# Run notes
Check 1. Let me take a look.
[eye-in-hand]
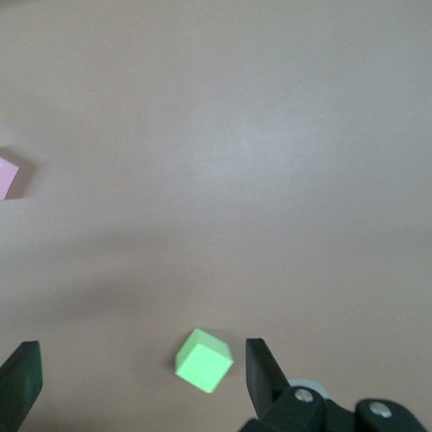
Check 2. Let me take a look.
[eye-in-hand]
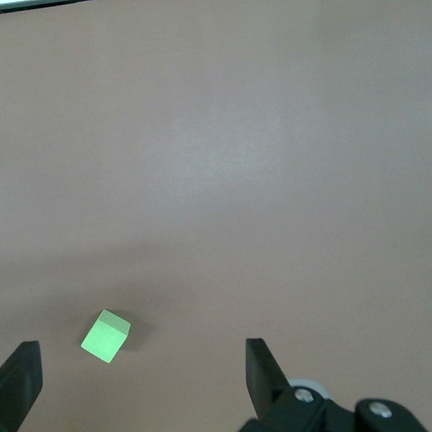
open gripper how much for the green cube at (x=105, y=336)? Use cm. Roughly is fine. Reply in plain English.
Roughly 6 centimeters.

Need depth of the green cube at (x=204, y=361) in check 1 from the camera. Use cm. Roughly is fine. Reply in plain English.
Depth: 51 centimeters.

